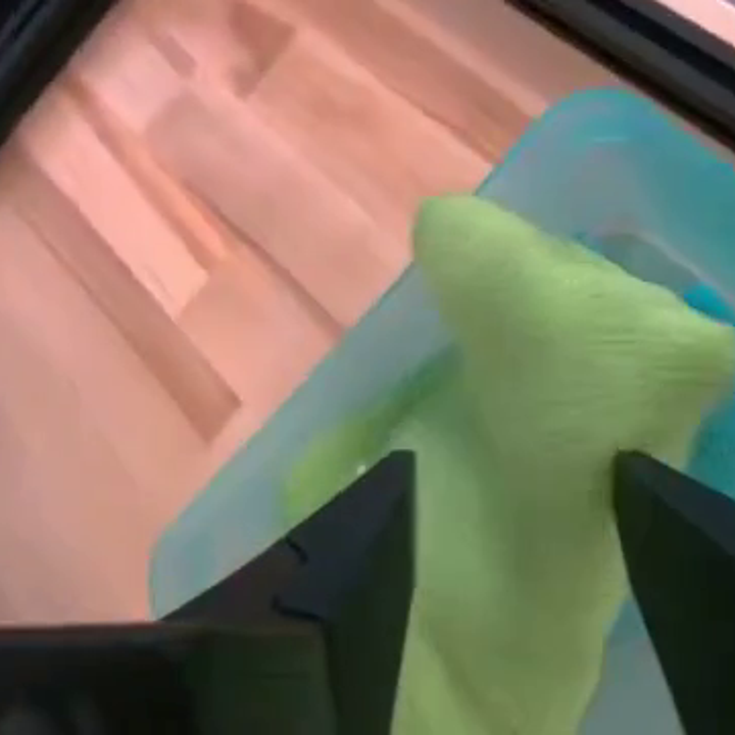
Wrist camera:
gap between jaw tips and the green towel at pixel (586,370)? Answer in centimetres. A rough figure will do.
2 centimetres

